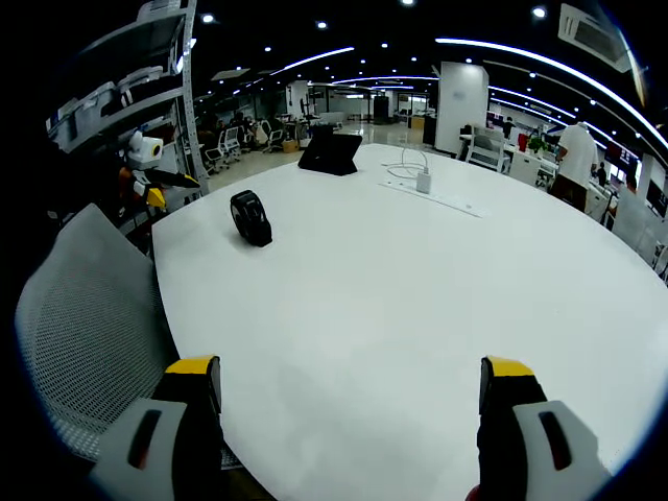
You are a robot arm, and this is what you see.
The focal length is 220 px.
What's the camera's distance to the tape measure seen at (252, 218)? 345 millimetres
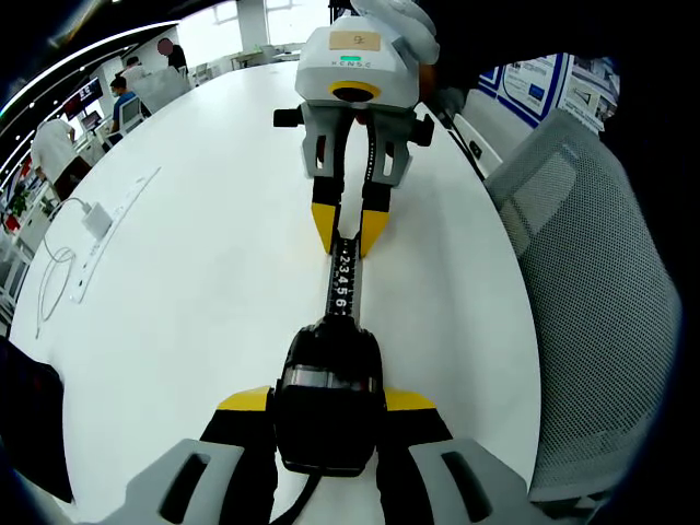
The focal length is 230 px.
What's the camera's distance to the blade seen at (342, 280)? 191 millimetres
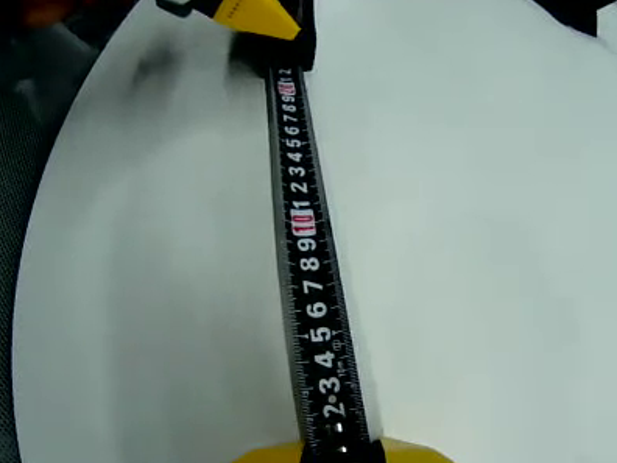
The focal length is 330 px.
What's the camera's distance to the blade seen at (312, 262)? 134 millimetres
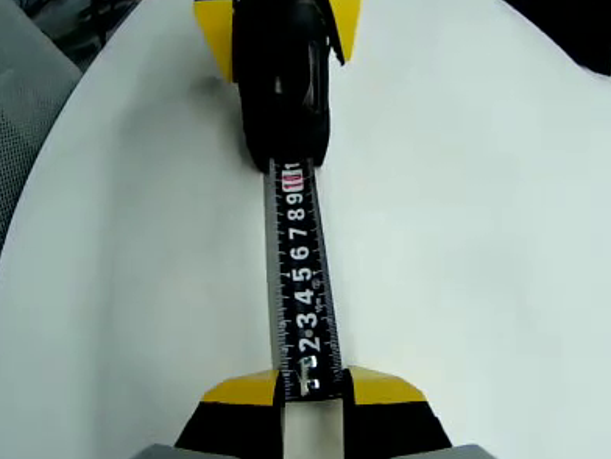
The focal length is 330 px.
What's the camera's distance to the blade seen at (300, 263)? 140 millimetres
